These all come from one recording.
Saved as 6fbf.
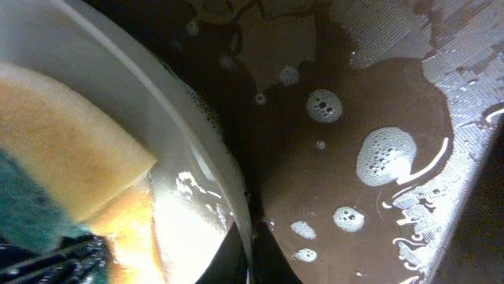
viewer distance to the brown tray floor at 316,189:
0.08 m
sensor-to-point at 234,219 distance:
0.08 m
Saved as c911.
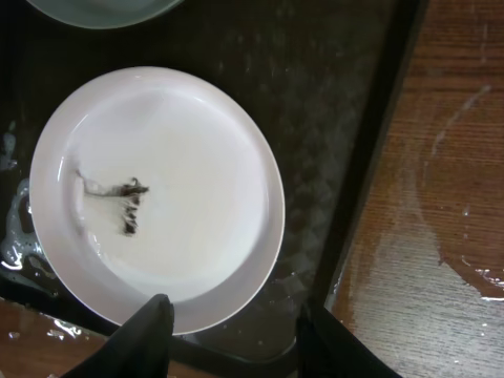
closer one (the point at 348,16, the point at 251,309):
the point at 348,16
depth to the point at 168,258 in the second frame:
0.25 m
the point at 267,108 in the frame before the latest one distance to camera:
0.07 m
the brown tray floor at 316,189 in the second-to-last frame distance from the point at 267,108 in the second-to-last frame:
0.03 m
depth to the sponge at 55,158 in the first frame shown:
0.09 m
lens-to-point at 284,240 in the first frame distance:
0.10 m
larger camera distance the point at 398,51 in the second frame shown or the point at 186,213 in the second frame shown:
the point at 186,213 in the second frame shown
